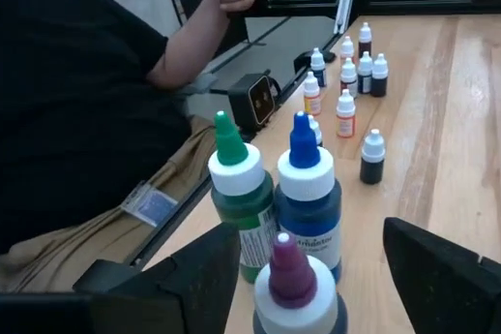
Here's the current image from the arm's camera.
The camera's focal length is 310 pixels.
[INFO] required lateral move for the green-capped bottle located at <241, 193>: left
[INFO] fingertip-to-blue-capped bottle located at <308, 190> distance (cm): 4
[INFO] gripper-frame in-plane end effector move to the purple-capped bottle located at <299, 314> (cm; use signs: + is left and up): (+1, -2)
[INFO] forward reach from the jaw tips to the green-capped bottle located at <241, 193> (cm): 5
